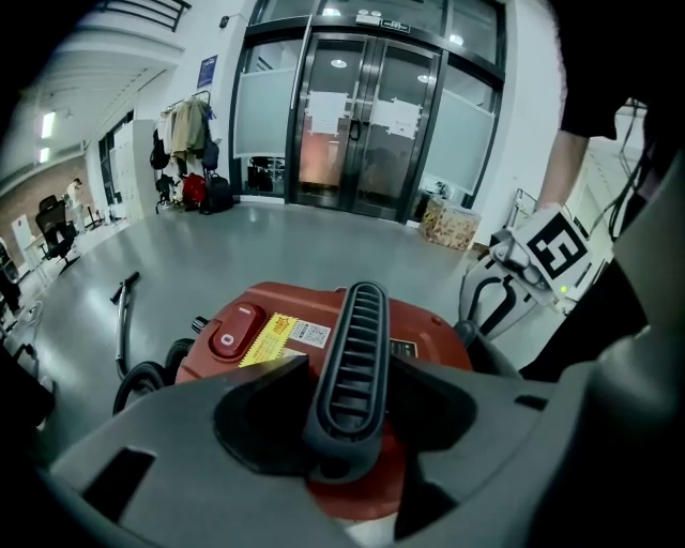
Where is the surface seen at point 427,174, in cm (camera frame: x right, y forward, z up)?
(108.8, 181.1, 133.9)

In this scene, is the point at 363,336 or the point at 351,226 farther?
the point at 351,226

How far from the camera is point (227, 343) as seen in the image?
108mm

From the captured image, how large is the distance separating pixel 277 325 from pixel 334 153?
91.13 inches

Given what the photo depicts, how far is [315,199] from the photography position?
216.6cm

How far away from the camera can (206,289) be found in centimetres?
67.4

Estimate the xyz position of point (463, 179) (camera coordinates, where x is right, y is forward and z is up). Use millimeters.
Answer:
(1631, 1737, 1330)

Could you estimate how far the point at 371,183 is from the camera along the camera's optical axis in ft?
6.493

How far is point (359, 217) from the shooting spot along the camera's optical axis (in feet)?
6.844

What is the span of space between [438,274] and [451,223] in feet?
3.082

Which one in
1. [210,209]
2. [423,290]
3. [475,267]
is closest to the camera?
[475,267]

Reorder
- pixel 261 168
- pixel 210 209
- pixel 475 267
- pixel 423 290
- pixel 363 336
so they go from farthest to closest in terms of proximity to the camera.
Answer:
pixel 261 168 > pixel 210 209 > pixel 423 290 > pixel 475 267 > pixel 363 336

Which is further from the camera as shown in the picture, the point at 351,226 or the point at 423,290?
the point at 351,226

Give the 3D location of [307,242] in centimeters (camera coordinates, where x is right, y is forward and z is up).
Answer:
(-30.9, 126.7, 26.5)

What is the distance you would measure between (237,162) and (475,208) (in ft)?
11.648

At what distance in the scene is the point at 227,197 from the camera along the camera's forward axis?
5.506ft

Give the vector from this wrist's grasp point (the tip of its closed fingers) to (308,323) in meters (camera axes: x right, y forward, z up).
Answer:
(-0.043, 0.035, 0.008)

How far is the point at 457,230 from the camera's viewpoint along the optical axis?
173.6cm

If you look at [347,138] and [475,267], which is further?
[347,138]

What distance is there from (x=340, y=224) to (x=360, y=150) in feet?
3.415

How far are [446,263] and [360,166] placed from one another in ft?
5.233

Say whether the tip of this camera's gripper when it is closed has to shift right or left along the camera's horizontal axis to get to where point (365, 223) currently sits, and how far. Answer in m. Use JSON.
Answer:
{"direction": "right", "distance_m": 0.236}

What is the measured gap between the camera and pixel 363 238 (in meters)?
1.534

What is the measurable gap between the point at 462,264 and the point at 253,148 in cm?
307.8

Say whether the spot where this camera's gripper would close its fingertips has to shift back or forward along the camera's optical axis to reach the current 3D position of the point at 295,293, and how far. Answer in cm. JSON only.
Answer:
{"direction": "forward", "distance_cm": 6.0}

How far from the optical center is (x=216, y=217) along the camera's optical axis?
4.828ft

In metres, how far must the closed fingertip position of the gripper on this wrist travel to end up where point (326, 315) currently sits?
0.049
